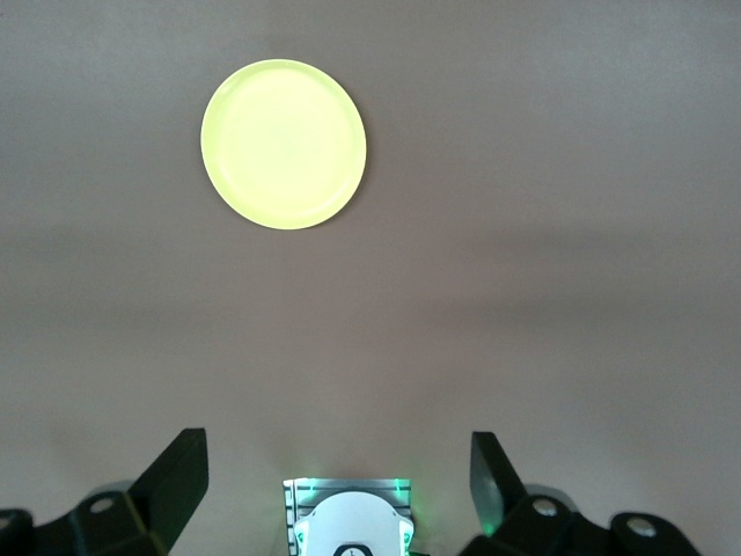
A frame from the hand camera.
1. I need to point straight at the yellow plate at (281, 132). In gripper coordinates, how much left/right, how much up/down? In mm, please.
left: 90 mm; up: 186 mm
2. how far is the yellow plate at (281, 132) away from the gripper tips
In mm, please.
423 mm
